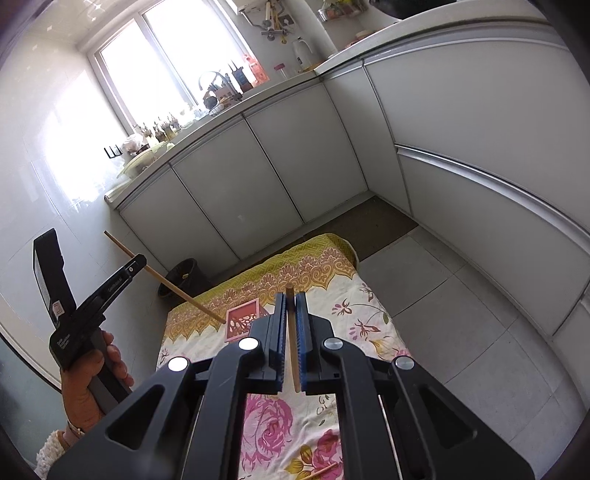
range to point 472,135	33.7 cm.
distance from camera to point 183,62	112.7 cm.
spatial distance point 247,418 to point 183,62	197.3 cm.
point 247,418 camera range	32.9 cm.
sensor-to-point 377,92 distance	57.6 cm.
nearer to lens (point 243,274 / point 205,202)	Point 243,274.
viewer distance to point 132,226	99.8 cm.
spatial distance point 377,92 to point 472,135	36.7 cm.
